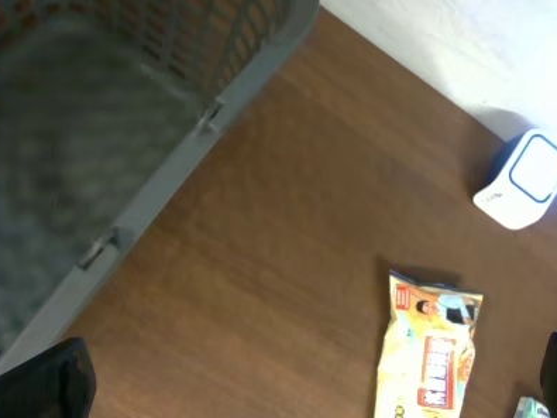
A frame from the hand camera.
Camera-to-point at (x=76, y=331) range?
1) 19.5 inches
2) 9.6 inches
1)
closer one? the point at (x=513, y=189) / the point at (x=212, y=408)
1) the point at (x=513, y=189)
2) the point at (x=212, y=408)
2)
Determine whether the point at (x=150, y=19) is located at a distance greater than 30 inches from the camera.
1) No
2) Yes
1)
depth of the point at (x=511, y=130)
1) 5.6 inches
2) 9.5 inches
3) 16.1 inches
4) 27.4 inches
4)
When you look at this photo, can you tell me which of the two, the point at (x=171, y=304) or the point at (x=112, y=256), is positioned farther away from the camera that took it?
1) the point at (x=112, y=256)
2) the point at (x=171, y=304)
2)
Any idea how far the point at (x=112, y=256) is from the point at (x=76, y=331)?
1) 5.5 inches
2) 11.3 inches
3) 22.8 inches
2)
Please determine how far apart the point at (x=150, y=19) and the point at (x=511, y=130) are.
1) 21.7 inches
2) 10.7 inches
1)
